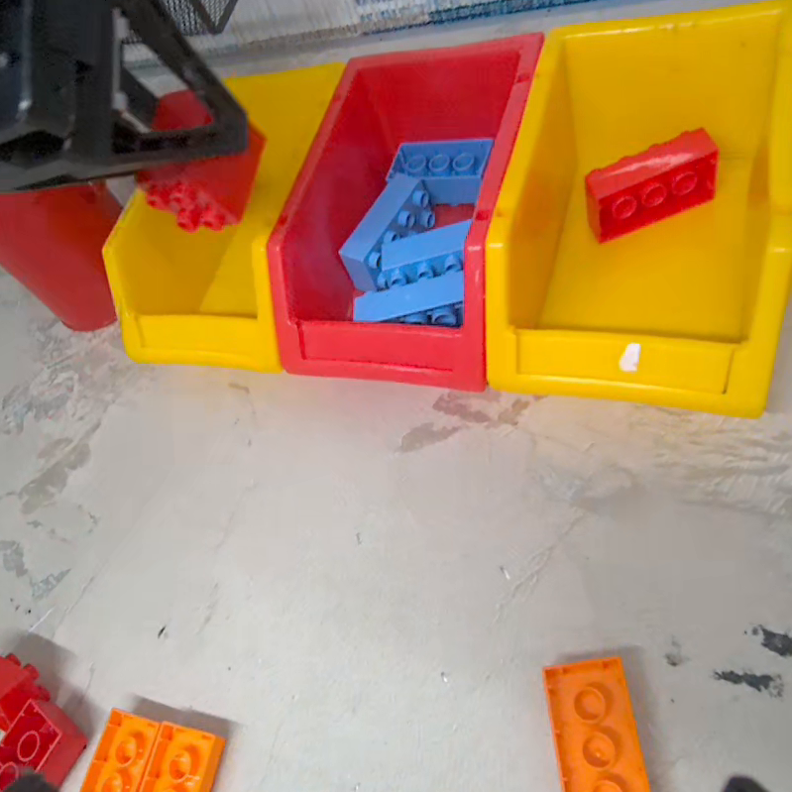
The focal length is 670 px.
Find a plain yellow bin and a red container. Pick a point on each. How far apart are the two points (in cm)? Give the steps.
Plain yellow bin: pixel (683, 355), depth ≈ 28.5 cm
Red container: pixel (451, 91), depth ≈ 39.4 cm
Offset in the image plane ≈ 18.2 cm
Depth offset = 39.4 - 28.5 = 10.9 cm
Distance = √(offset in the image plane² + depth offset²) = √(18.2² + 10.9²) = 21.2 cm
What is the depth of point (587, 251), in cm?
37.4
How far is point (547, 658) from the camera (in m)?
0.29
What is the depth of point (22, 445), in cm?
47.4
